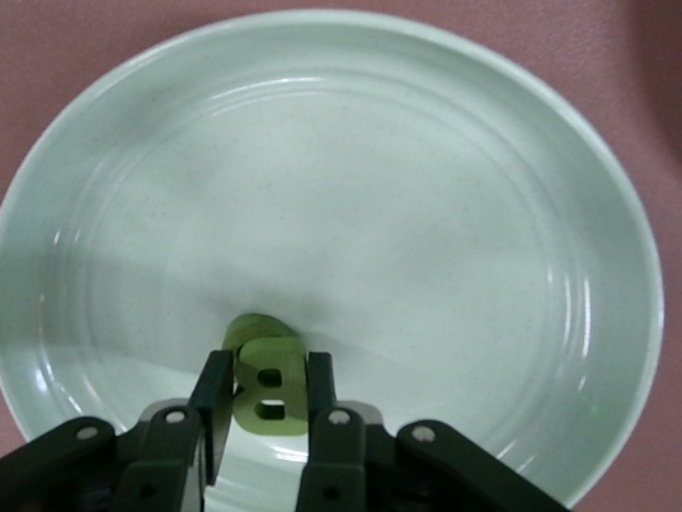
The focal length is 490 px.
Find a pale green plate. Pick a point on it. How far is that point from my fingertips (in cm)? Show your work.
Where the fingertips would meet: pixel (269, 398), depth ≈ 16.4 cm
Pale green plate: pixel (353, 175), depth ≈ 15.0 cm
Forward = object depth - fingertip depth = 15.0 - 16.4 = -1.4 cm
Right of the fingertips ≈ 2.7 cm
Down from the fingertips ≈ -7.3 cm
Straight-line distance = √(forward² + right² + down²) = √((-1.4)² + 2.7² + (-7.3)²) = 7.9 cm
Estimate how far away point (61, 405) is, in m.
0.166
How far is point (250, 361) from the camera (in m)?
0.154
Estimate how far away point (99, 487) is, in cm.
10.6
